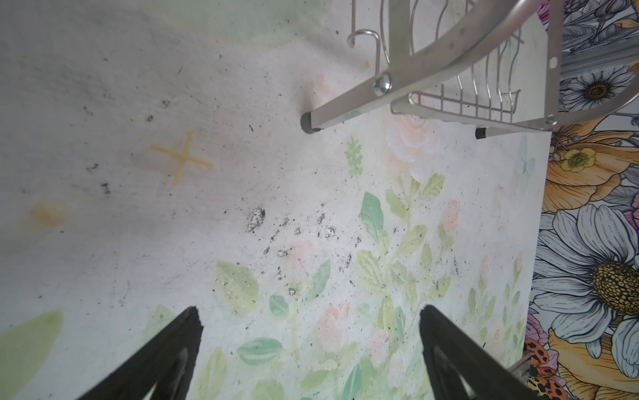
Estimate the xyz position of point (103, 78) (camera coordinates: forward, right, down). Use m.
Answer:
(0.114, -0.107, -0.055)

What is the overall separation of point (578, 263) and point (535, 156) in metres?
0.293

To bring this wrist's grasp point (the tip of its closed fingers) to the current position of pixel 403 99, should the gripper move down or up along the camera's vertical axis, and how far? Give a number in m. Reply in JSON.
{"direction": "up", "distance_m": 0.095}

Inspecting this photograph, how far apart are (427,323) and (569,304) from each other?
79.1cm

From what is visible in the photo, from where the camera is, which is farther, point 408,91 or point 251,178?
point 251,178

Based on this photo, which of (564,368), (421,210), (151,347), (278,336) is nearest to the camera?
(151,347)

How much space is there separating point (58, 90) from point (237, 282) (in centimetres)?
13.5

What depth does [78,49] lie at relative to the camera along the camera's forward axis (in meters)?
0.109

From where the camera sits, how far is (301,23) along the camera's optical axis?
174 mm

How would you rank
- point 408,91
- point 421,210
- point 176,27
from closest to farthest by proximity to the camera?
point 408,91 < point 176,27 < point 421,210

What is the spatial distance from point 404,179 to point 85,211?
263 millimetres

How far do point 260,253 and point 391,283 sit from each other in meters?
0.164

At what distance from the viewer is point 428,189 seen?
28.3cm

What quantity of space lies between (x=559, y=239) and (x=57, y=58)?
0.935 meters

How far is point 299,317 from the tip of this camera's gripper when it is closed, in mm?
105

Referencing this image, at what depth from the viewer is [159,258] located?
0.435 feet

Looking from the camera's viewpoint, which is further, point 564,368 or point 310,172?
point 564,368

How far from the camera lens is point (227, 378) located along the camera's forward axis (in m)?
0.158

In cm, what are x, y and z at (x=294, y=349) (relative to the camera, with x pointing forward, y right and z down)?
(18.7, -1.5, 12.2)

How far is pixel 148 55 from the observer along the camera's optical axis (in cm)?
12.4

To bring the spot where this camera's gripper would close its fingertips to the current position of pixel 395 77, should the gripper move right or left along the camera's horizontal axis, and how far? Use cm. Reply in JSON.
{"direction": "right", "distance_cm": 3.8}

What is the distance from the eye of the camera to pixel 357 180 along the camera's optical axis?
215 mm

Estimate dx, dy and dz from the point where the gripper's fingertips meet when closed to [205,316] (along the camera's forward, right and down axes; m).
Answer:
(0.053, -0.071, 0.026)

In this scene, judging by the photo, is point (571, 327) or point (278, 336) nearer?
point (278, 336)

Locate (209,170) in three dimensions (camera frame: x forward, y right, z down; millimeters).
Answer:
(144, -67, -14)

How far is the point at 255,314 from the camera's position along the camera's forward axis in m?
0.167

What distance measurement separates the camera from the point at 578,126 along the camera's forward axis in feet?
1.975
